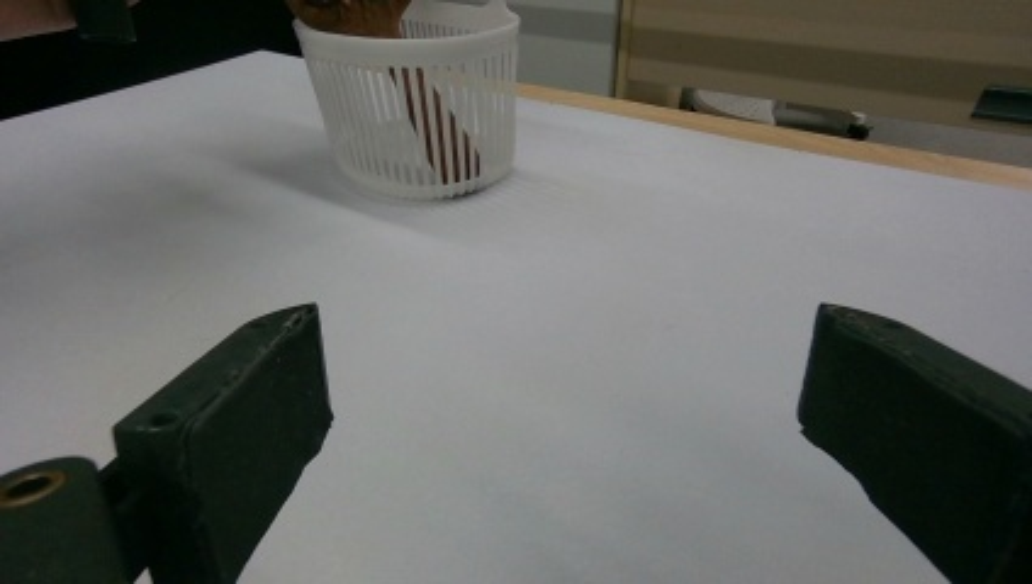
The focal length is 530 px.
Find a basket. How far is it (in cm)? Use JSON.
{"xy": [414, 91], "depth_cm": 28.2}
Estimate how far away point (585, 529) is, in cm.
16.3
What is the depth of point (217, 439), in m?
0.062
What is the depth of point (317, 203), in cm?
33.4
